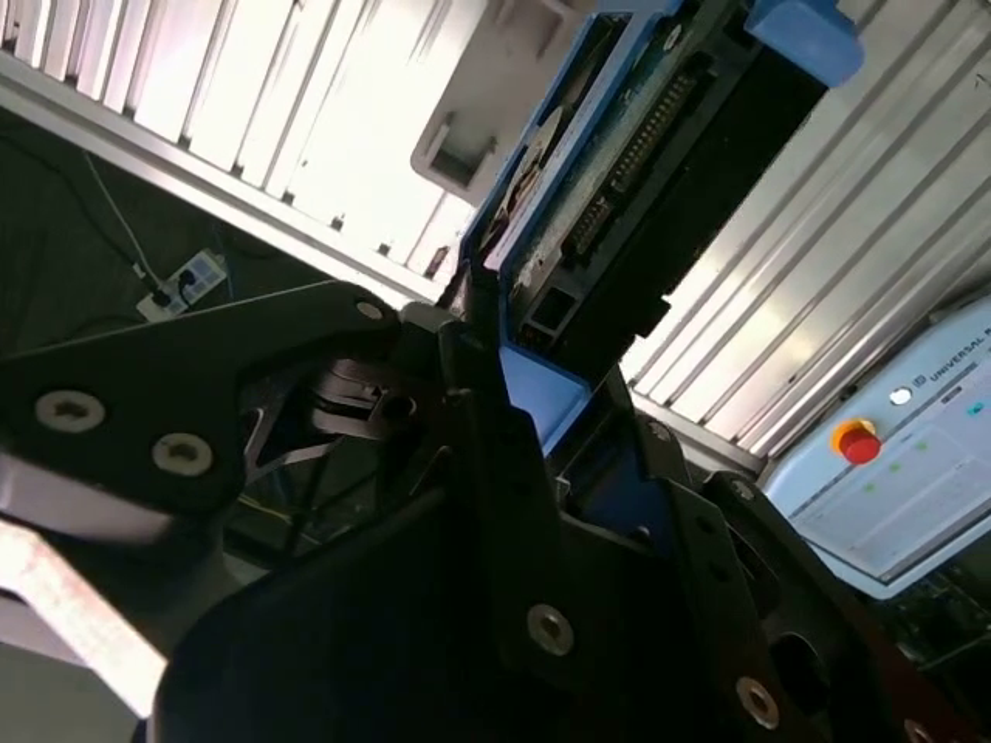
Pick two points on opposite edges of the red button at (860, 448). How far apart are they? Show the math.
Actual size ≈ 3.0 cm
Endpoints: (845, 433), (872, 459)
Size in pixels = √((872 - 845)² + (459 - 433)²) = 37 px
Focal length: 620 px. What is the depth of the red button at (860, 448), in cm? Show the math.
Depth = focal length · actual size / size in pixels = 620 · 3.0 / 37 = 50.3 cm
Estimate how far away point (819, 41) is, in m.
0.093
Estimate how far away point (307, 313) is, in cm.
9.9
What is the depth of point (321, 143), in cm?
44.0
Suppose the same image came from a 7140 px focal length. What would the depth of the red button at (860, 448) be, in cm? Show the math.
Depth = focal length · actual size / size in pixels = 7140 · 3.0 / 37 = 578.9 cm
